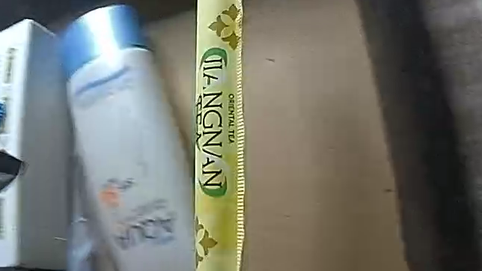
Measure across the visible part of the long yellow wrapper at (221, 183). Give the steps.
Physical size: about 1.2 cm
Edges: (195, 183), (243, 183)
Apparent size = 243 - 195 = 48 px
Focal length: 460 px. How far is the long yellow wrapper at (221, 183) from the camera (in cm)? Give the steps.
Distance = focal length * physical size / apparent size = 460 * 1.2 / 48 = 11.5 cm
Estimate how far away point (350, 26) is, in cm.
20.0
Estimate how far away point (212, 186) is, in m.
0.12
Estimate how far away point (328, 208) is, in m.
0.19
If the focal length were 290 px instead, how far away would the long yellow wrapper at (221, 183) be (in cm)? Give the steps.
Distance = focal length * physical size / apparent size = 290 * 1.2 / 48 = 7.2 cm
